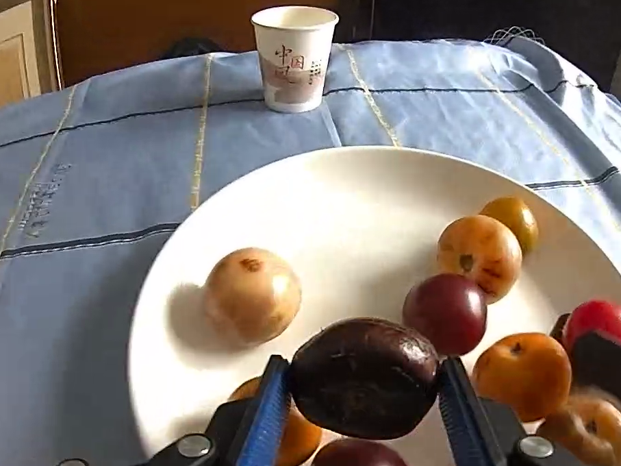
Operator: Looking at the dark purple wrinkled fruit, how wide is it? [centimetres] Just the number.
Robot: 4.1
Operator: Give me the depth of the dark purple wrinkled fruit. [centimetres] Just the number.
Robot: 11.0
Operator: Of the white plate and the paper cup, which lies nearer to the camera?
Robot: white plate
